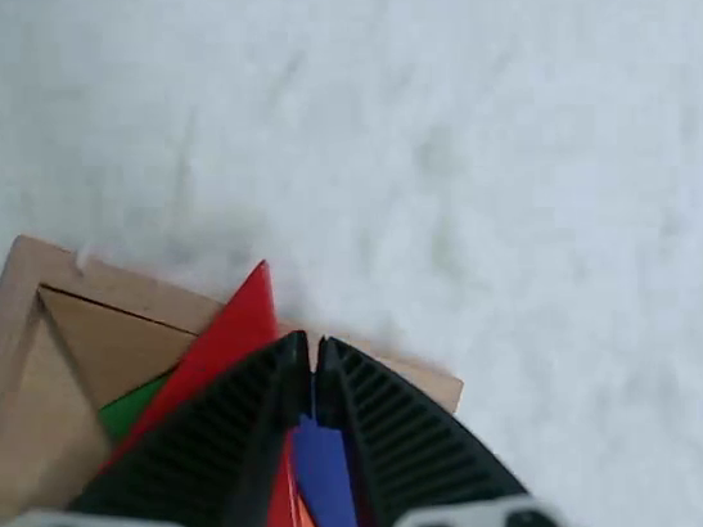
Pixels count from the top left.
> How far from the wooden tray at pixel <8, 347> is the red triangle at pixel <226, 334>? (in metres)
Approximately 0.061 metres.
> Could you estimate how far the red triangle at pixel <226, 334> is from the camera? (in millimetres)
Close to 136 millimetres.
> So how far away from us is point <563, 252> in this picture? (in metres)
The camera is 0.153 metres from point <563, 252>.
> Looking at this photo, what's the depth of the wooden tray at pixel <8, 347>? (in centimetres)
It's 14.9 centimetres away.
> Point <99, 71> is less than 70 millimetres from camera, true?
No.
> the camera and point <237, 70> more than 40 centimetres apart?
No.
